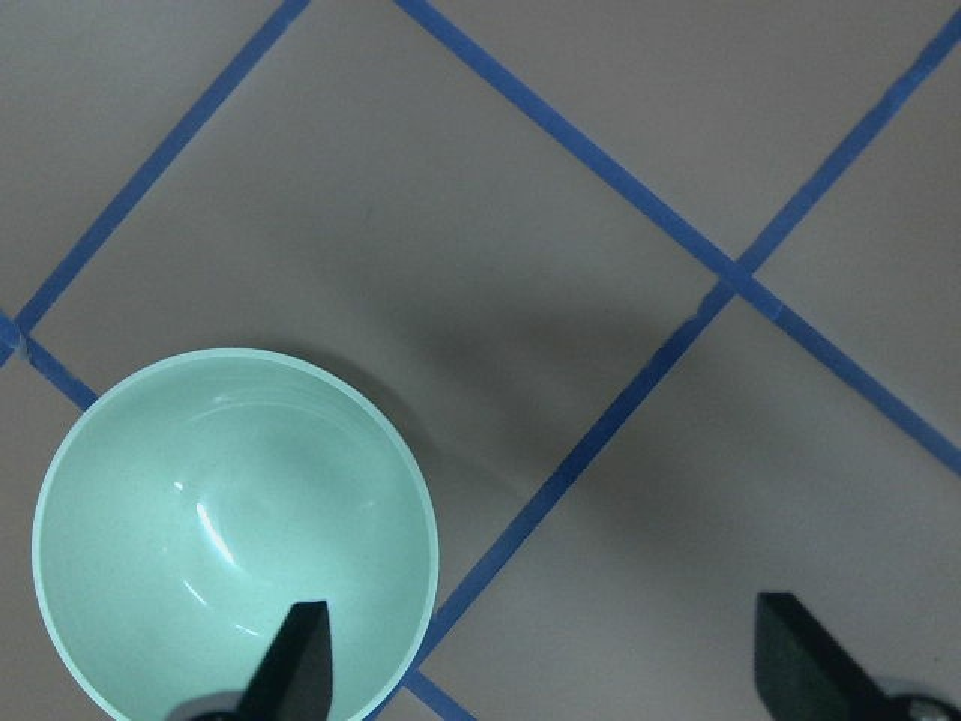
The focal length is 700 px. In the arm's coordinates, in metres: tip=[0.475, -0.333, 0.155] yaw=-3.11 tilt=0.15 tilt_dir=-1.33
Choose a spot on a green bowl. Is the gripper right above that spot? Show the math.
Green bowl: pixel (231, 487)
Going straight down, the gripper lands at: (526, 502)
Offset right in the image ≈ -0.129 m
Offset up in the image ≈ 0.011 m
Image right, in the arm's axes = (cos(yaw), sin(yaw)) = (cos(-3.11), sin(-3.11)) = (-1.000, -0.032)
Image up, in the arm's axes = (-sin(yaw), cos(yaw)) = (0.032, -1.000)
Move = offset right × image right + offset up × image up = -0.129 × (-1.000, -0.032) + 0.011 × (0.032, -1.000) = (0.129, -0.007) m
Goal = tip + move = (0.475, -0.333) + (0.129, -0.007) = (0.604, -0.340) m
Distance to move = √(0.129² + (-0.007)²) = 0.129 m
Lined up (within 0.02 m)? 0.129 ≥ 0.02, so no
